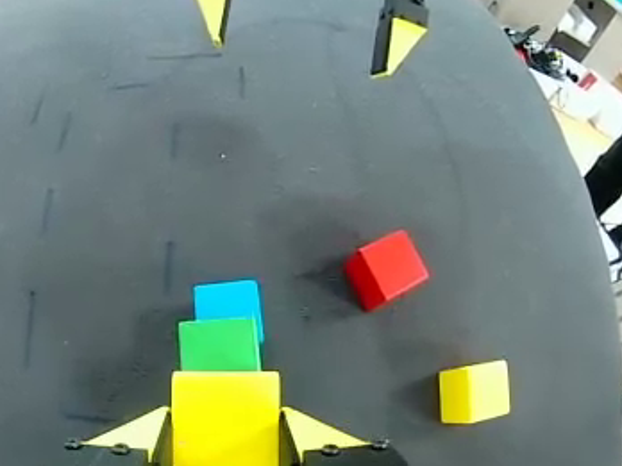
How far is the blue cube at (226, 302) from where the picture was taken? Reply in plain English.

The camera is separated from the blue cube at (226, 302) by 16.6 centimeters.

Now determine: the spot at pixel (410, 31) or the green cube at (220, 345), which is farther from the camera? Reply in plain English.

Looking at the spot at pixel (410, 31) and the green cube at (220, 345), the one further back is the spot at pixel (410, 31).

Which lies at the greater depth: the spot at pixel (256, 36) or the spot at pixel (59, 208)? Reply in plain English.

Between the spot at pixel (256, 36) and the spot at pixel (59, 208), the one lying at greater depth is the spot at pixel (256, 36).

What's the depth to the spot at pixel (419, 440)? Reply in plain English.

In this image, the depth of the spot at pixel (419, 440) is roughly 18.6 centimeters.

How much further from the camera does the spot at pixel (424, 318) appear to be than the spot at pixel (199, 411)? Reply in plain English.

How much farther the spot at pixel (424, 318) is than the spot at pixel (199, 411) from the camera: 12.2 centimeters.

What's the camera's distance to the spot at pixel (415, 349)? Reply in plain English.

The distance from the camera to the spot at pixel (415, 349) comes out to 20.8 centimeters.

